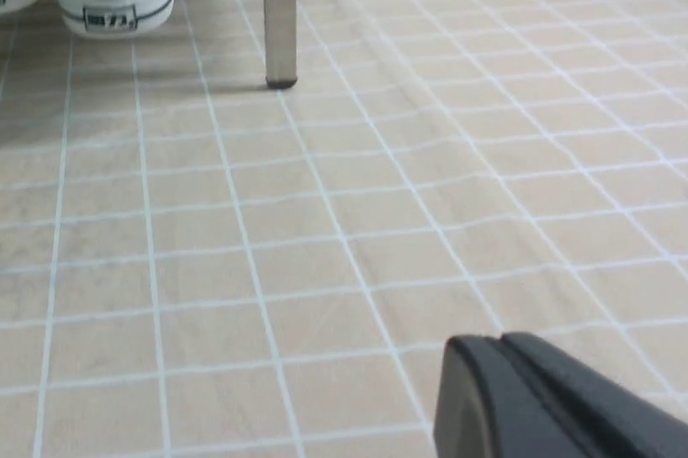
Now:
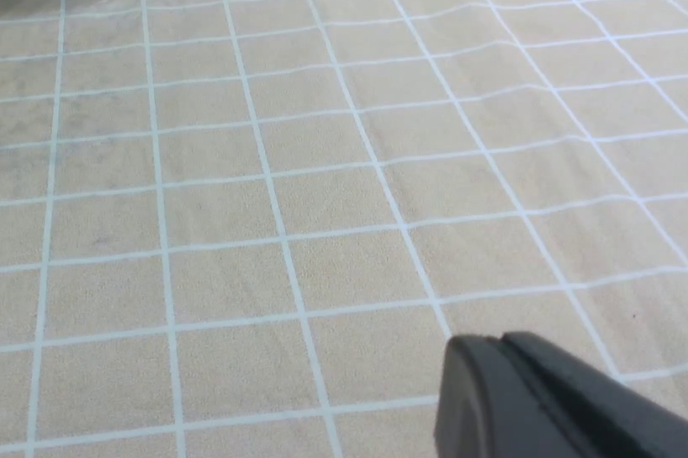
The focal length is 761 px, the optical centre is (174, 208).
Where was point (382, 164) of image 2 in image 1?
[371, 289]
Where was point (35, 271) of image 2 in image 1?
[34, 394]
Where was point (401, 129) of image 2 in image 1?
[388, 255]
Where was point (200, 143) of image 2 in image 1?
[195, 267]
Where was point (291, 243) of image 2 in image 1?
[285, 366]
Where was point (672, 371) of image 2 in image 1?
out of view
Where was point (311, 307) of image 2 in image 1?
[306, 431]
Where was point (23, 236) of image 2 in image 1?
[22, 359]
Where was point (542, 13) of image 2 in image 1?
[516, 147]
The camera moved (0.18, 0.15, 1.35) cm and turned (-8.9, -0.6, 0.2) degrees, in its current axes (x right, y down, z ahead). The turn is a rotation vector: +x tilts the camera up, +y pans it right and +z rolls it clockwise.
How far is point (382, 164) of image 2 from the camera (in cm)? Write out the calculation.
Same point in image 1: (371, 289)
Lens distortion: small
With the camera's turn undone = (371, 289) rotated by (8.9, 0.6, -0.2) degrees = (379, 170)
Parallax in y = 170 - 164 = 6 px, too small to triangulate
Estimated depth ≈ 33.4 cm
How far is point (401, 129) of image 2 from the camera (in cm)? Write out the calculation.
Same point in image 1: (388, 255)
Lens distortion: small
With the camera's turn undone = (388, 255) rotated by (8.9, 0.6, -0.2) degrees = (397, 136)
Parallax in y = 136 - 129 = 7 px, too small to triangulate
Estimated depth ≈ 35.0 cm
